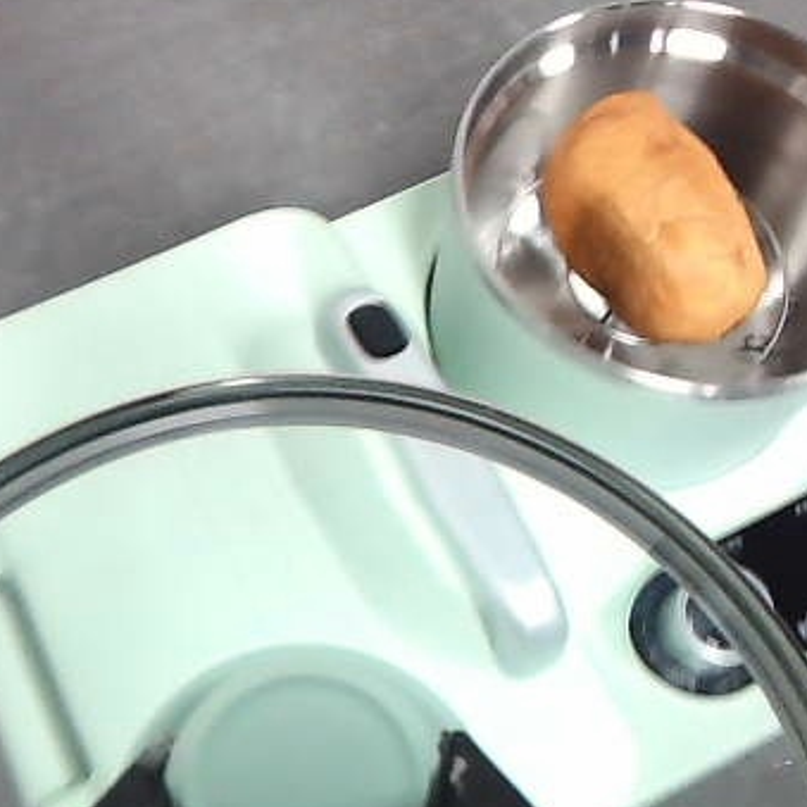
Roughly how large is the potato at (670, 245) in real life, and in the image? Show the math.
Physical size ~ 9.0 cm
Endpoints: (564, 130), (742, 323)
Apparent size = sqrt((742 - 564)**2 + (323 - 130)**2) = 263 px
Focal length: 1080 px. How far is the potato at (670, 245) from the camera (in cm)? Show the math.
Depth = focal length * physical size / apparent size = 1080 * 9.0 / 263 = 37.0 cm
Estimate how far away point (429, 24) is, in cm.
56.9
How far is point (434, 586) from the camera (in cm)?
36.4
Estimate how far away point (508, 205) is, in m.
0.38
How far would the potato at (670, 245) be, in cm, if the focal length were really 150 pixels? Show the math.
Depth = focal length * physical size / apparent size = 150 * 9.0 / 263 = 5.1 cm
